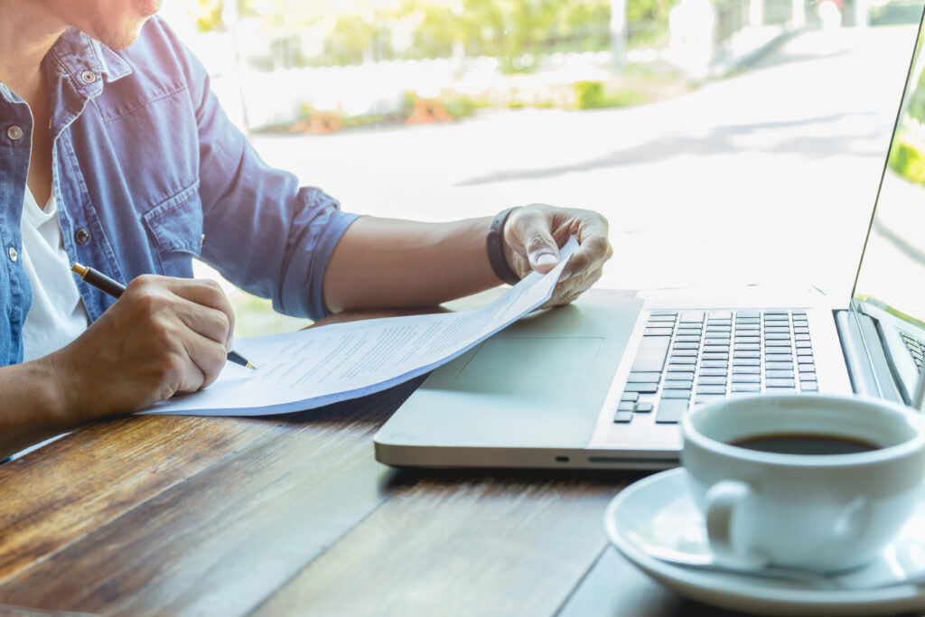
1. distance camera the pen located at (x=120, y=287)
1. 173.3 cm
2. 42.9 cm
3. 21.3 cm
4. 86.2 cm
4
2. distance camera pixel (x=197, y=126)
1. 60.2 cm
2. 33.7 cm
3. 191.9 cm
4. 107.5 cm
4
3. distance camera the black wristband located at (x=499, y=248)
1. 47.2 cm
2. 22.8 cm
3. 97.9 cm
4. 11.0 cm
3
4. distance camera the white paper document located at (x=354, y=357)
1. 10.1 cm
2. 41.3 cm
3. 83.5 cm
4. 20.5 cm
3
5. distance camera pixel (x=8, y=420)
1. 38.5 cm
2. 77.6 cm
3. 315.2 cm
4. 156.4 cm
2
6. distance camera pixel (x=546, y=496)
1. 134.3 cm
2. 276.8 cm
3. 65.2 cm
3
